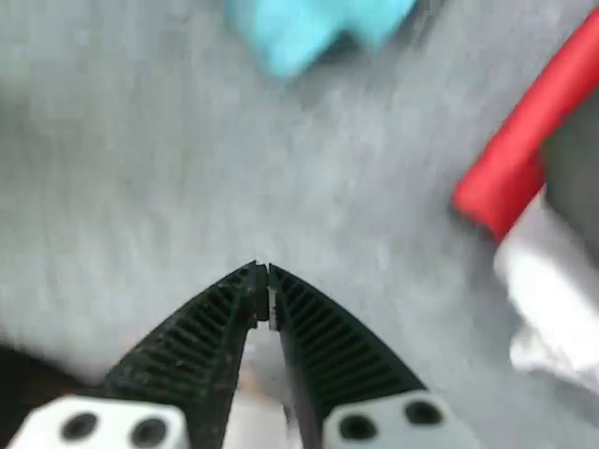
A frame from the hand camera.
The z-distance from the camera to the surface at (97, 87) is 6.9 inches.
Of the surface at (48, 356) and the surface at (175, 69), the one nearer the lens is the surface at (175, 69).
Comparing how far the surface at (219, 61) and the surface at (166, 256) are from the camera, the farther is the surface at (166, 256).
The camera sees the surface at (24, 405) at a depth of 8.1 inches.
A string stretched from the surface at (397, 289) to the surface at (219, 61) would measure 5.2 inches.
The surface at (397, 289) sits 8.2 inches from the camera.
